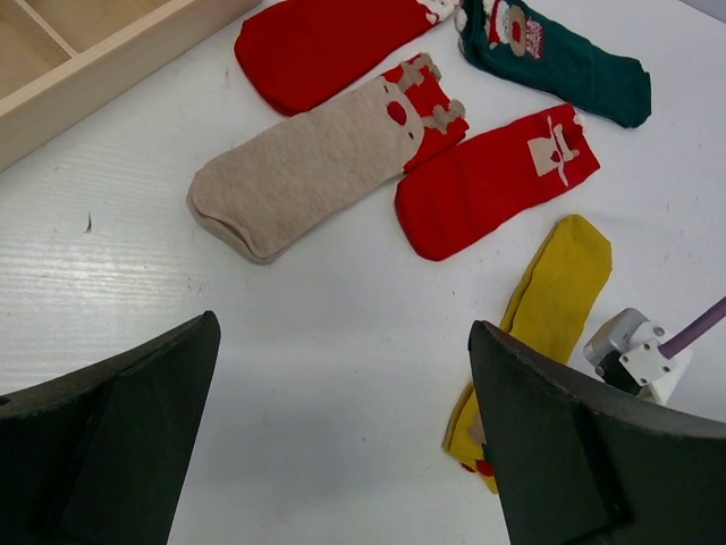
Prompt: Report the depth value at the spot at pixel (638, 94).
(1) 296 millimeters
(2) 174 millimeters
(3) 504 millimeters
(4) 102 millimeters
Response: 3

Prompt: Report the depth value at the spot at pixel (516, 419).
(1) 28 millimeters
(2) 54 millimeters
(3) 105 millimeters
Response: 3

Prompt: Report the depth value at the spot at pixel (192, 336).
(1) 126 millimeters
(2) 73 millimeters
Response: 1

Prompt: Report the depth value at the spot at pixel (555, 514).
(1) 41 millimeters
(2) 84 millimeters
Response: 2

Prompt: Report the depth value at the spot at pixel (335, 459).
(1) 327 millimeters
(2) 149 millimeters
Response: 1

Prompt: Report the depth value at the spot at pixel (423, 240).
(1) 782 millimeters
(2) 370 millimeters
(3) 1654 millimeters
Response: 2

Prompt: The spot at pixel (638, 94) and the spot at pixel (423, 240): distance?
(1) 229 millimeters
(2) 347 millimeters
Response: 2

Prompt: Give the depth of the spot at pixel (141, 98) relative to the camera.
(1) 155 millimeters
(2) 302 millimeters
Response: 2

